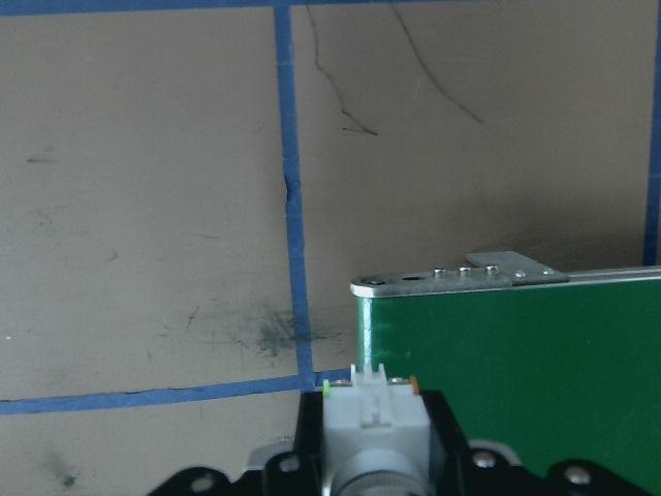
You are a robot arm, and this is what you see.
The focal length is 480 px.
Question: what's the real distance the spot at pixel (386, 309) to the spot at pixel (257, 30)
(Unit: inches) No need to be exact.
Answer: 7 inches.

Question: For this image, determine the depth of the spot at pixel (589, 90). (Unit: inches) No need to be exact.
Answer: 12 inches.

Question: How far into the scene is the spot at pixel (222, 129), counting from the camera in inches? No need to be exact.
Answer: 11 inches.

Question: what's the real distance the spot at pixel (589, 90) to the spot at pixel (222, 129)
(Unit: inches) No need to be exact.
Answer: 9 inches.

